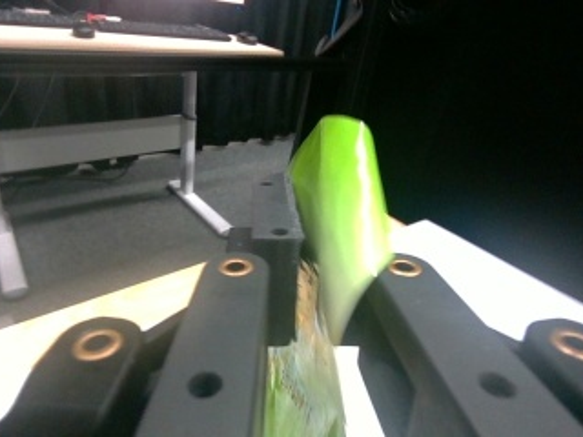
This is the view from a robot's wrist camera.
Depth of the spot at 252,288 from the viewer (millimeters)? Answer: About 70 mm.
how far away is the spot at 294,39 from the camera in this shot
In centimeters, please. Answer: About 219.4 cm.
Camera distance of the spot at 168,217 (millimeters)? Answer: About 1694 mm.
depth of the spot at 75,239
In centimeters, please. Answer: About 145.3 cm.
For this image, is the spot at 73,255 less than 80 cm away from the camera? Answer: No.
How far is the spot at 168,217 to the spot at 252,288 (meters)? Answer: About 1.709 m.
